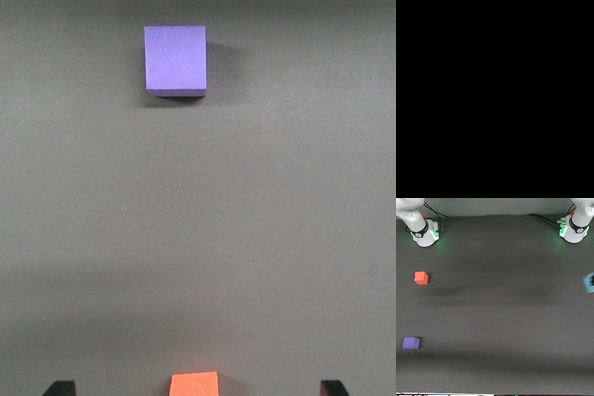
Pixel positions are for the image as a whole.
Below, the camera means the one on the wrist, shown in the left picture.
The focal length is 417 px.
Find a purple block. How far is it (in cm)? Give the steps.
Position in the image: (176, 60)
Endpoints: (145, 61), (206, 61)
Apparent size = 206 - 145 = 61 px
Real size: about 6.2 cm
Distance = focal length * real size / apparent size = 417 * 6.2 / 61 = 42.4 cm
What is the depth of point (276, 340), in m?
0.553
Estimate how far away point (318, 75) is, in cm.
48.1
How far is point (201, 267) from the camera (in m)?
0.527
